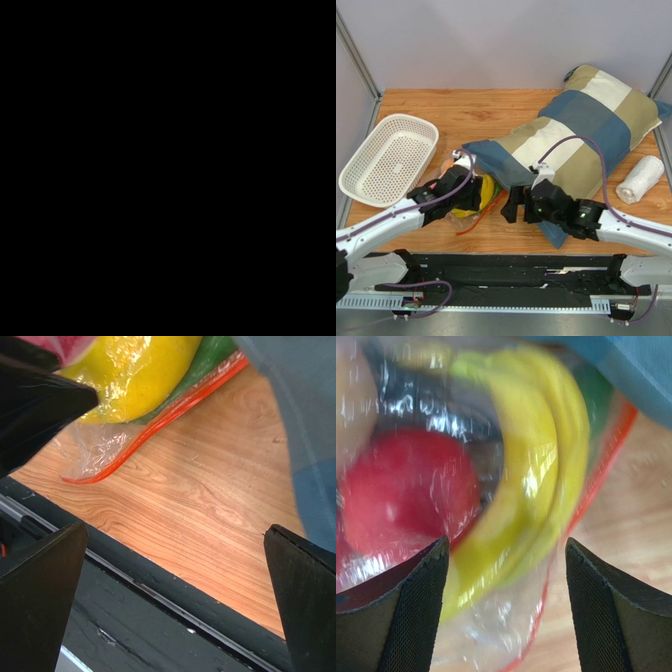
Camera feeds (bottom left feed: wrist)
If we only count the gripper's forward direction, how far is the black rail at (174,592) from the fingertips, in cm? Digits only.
3.7
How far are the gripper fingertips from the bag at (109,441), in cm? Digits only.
19.6
